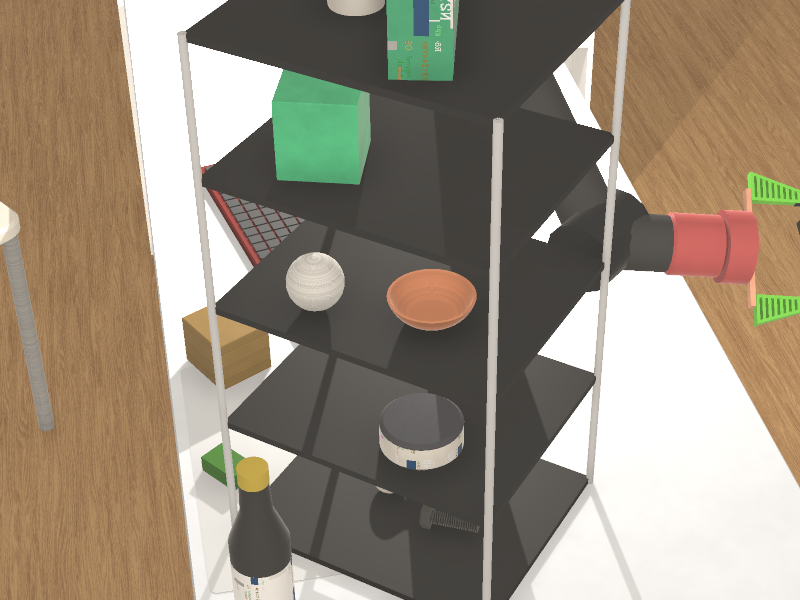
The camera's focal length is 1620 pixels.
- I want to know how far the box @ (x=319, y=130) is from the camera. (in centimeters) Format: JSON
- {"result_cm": 144}
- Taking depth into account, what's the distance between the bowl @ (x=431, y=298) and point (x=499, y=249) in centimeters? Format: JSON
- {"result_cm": 24}
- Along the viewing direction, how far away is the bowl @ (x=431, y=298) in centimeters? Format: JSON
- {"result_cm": 157}
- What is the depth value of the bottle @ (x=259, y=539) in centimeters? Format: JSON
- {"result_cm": 153}
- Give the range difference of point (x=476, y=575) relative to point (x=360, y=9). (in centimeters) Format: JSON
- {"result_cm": 28}
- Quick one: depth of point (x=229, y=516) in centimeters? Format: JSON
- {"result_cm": 178}
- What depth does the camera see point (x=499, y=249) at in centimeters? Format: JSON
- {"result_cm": 134}
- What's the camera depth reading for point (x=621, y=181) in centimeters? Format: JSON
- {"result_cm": 230}
